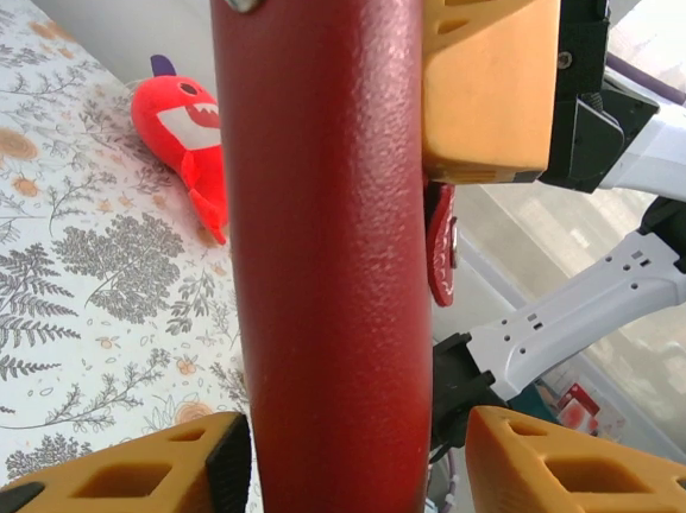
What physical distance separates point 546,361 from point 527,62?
398 mm

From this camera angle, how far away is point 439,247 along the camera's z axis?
7.6 centimetres

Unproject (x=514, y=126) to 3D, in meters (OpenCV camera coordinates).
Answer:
(0.031, -0.023, 0.084)

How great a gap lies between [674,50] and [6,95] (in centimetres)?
85.1

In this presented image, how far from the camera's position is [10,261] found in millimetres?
341

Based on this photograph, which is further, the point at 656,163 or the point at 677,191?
the point at 677,191

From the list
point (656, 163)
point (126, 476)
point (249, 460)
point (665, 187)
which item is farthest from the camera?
point (665, 187)

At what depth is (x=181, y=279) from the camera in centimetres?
46.0

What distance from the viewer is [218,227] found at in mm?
522

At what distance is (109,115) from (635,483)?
0.635 metres

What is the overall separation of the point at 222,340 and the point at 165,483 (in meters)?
0.394

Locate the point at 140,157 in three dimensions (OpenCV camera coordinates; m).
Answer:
(-0.240, -0.118, 0.555)

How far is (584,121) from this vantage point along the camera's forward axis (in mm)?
214

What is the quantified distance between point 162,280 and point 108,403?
0.142 m

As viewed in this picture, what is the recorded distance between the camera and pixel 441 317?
2.797ft

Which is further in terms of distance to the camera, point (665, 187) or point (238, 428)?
point (665, 187)

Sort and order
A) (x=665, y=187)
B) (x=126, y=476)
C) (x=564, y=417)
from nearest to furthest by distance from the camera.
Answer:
(x=126, y=476) < (x=665, y=187) < (x=564, y=417)

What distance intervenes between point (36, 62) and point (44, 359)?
39.8 centimetres

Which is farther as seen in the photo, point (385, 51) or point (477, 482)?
point (477, 482)

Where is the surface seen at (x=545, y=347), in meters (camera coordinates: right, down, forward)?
(0.183, 0.082, 0.420)

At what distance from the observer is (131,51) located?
722mm

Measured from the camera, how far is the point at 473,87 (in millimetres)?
76

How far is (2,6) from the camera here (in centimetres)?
56.3
